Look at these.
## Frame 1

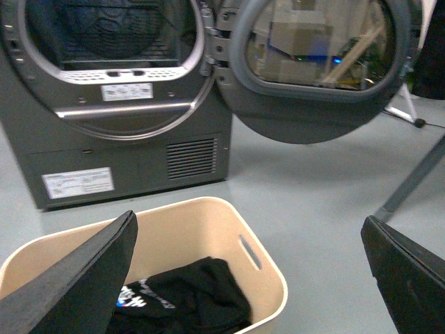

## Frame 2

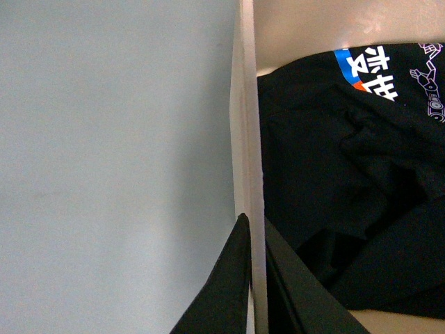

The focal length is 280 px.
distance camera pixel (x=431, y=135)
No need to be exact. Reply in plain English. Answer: Relative to the camera, pixel (x=431, y=135) sits at a depth of 25 cm.
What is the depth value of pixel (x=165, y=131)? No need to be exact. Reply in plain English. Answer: Pixel (x=165, y=131) lies at roughly 38 cm from the camera.
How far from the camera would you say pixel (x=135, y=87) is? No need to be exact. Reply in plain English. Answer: The range from the camera to pixel (x=135, y=87) is 39 cm.
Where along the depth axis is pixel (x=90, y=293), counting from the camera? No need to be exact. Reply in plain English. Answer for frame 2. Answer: From the lens, pixel (x=90, y=293) is about 35 cm away.
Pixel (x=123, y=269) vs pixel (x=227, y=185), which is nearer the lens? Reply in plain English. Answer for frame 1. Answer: From the camera's viewpoint, the closer of pixel (x=123, y=269) and pixel (x=227, y=185) is pixel (x=123, y=269).
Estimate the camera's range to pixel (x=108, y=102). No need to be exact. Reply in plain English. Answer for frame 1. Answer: Pixel (x=108, y=102) lies at roughly 77 cm from the camera.
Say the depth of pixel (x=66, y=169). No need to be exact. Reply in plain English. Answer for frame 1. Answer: From the look of it, pixel (x=66, y=169) is 82 cm from the camera.
